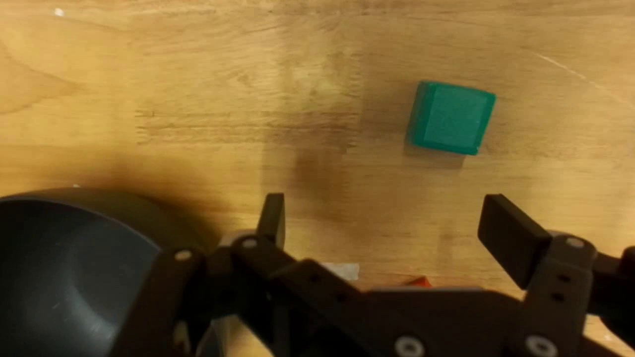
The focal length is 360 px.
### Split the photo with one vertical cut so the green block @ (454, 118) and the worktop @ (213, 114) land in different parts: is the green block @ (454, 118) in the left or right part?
right

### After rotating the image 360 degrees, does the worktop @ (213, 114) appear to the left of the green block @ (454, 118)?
yes

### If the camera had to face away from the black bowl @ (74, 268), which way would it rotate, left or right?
right

